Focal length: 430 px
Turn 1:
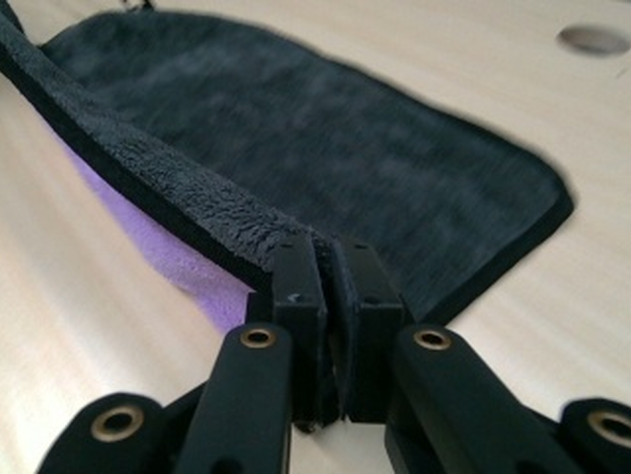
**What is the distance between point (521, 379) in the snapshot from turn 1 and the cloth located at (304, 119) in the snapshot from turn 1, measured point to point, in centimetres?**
18.9 centimeters

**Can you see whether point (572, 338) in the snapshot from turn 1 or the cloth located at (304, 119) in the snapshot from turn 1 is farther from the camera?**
The cloth located at (304, 119) in the snapshot from turn 1

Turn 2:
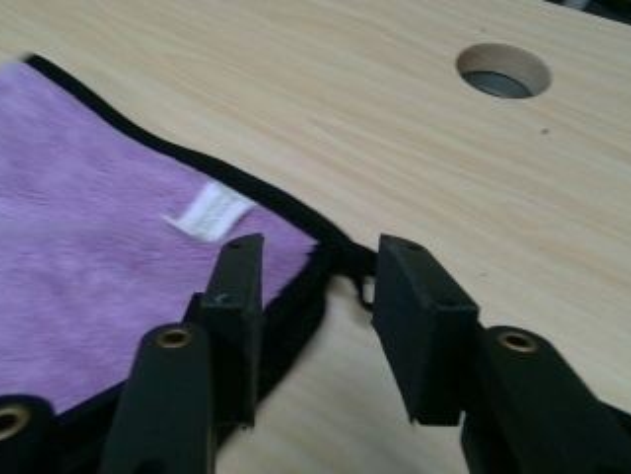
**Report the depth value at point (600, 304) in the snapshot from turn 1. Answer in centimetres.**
19.9 centimeters

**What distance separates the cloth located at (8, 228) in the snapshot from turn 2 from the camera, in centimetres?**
15.8 centimeters

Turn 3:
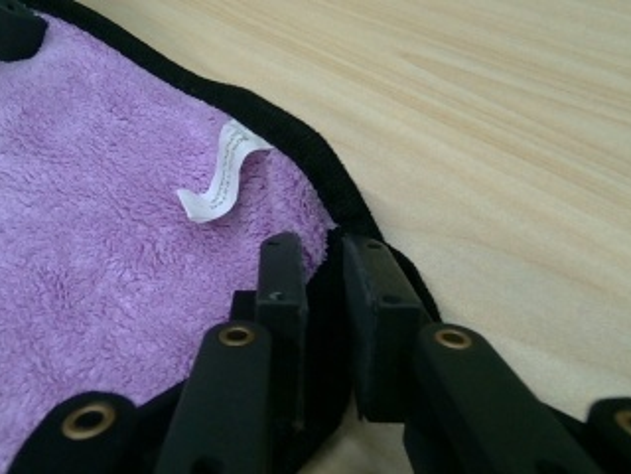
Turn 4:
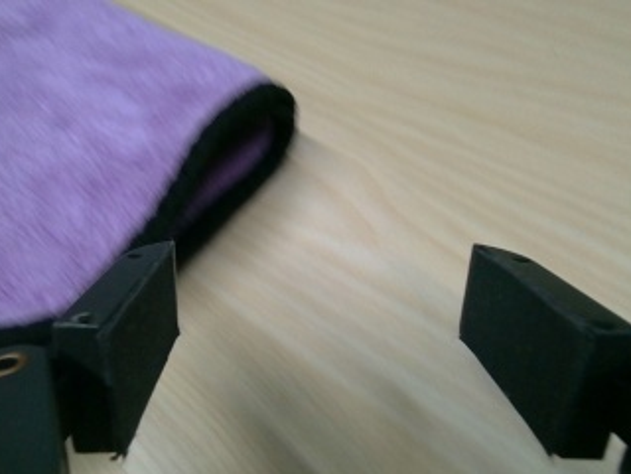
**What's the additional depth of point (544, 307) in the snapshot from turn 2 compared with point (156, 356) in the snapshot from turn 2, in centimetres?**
10.3 centimeters

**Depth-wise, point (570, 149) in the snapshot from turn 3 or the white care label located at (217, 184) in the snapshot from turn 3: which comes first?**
The white care label located at (217, 184) in the snapshot from turn 3

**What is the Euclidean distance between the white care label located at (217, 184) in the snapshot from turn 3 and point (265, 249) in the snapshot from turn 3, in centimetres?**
3.1 centimeters

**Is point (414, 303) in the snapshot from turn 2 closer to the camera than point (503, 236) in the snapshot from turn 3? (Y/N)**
Y

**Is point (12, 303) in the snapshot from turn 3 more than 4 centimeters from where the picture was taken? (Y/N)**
Y

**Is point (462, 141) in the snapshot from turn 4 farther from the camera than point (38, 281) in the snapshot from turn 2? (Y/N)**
Y

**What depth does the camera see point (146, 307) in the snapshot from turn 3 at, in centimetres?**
9.2 centimeters

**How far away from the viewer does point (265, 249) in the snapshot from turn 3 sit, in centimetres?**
9.2 centimeters

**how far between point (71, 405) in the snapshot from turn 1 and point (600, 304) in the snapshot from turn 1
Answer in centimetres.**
23.1 centimeters

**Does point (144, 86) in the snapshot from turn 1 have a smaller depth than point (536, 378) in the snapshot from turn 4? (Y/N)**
N

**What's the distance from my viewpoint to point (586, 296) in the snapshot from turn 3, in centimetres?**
11.4 centimeters

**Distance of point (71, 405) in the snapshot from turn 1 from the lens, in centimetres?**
16.8 centimeters

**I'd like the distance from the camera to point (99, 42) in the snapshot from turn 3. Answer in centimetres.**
15.5 centimeters

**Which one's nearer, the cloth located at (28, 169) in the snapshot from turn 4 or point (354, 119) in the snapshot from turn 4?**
The cloth located at (28, 169) in the snapshot from turn 4

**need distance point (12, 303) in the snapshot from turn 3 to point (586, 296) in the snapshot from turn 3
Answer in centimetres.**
13.9 centimeters

